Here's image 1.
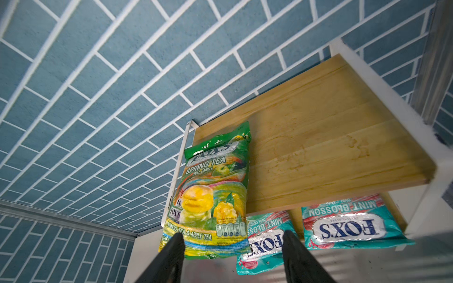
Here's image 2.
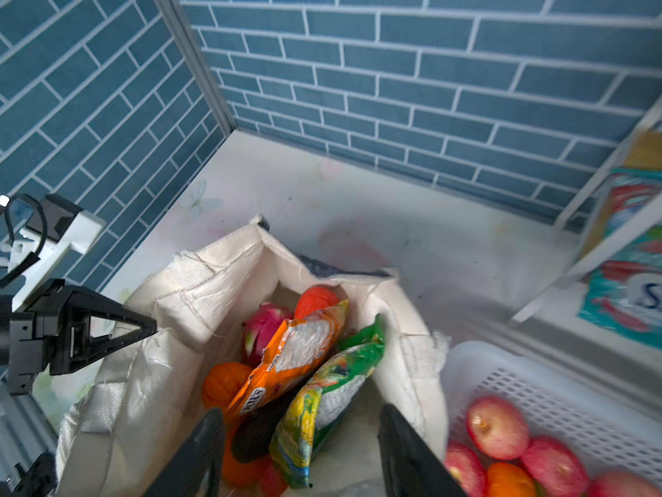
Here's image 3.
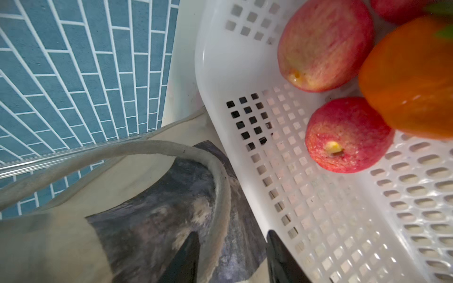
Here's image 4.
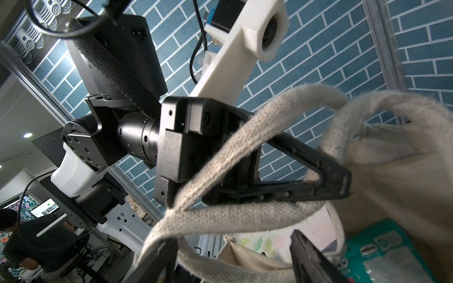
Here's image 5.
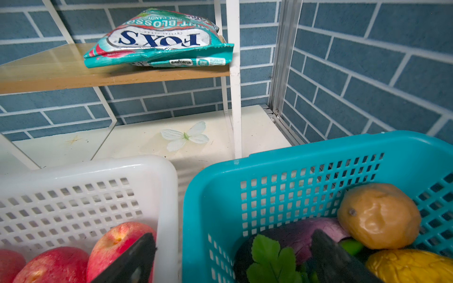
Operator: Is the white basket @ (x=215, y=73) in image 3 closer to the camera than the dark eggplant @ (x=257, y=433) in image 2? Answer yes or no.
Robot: Yes
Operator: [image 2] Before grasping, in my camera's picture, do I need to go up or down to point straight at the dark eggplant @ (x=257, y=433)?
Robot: Down
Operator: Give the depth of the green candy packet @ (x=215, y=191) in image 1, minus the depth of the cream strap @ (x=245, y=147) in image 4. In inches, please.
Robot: 4.5 inches
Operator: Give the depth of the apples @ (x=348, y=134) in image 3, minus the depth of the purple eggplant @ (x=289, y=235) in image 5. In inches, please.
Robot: -2.7 inches
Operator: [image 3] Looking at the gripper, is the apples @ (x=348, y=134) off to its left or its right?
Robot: Right
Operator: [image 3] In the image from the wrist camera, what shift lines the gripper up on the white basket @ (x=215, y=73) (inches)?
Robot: Left: 0.4 inches and up: 3.1 inches
